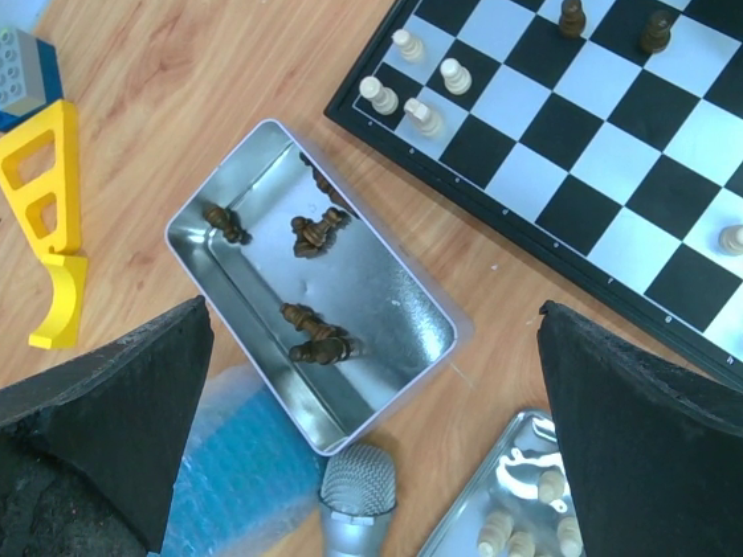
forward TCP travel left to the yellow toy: 25 cm
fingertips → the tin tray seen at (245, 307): 28 cm
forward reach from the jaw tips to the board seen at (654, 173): 15 cm
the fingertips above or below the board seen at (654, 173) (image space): below
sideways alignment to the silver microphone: 1 cm to the left
